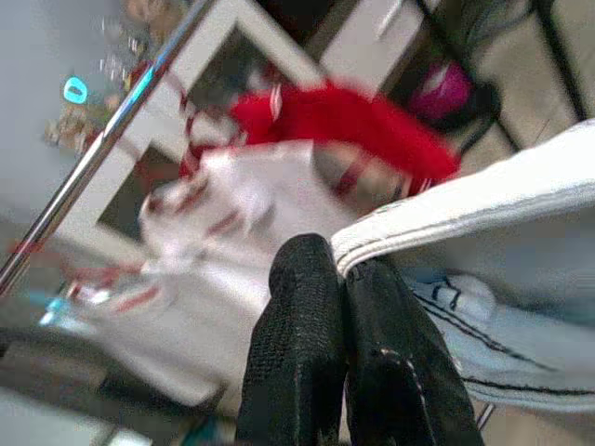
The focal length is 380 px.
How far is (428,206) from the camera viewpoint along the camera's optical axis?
0.080 metres

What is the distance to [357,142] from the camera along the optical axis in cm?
40.4

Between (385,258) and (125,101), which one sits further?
(125,101)

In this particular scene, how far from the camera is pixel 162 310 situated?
0.468 meters

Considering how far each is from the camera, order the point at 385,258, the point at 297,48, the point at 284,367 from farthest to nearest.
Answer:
the point at 297,48 > the point at 385,258 > the point at 284,367

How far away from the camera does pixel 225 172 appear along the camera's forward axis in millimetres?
404

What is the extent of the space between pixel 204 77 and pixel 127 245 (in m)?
0.435

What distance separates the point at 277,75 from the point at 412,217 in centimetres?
95.3

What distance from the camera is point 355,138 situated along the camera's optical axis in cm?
40.2

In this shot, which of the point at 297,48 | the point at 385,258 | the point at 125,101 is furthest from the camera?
the point at 297,48

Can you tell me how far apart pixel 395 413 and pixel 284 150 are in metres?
0.347

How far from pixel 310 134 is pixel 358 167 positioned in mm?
63

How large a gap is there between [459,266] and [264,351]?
0.201ft

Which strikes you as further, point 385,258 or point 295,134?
point 295,134

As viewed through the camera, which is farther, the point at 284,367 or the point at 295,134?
the point at 295,134

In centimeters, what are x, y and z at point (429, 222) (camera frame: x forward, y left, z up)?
(7.8, -2.7, 0.0)

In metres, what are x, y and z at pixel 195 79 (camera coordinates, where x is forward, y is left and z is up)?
(0.862, 0.242, 0.333)

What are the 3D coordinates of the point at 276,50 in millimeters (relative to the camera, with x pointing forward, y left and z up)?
(932, 60, 432)

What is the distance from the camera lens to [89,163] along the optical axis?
0.370 m

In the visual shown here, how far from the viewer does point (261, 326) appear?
2.66 inches

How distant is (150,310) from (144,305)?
11mm

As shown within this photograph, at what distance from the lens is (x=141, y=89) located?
38.3 centimetres

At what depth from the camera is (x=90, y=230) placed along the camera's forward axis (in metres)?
0.843
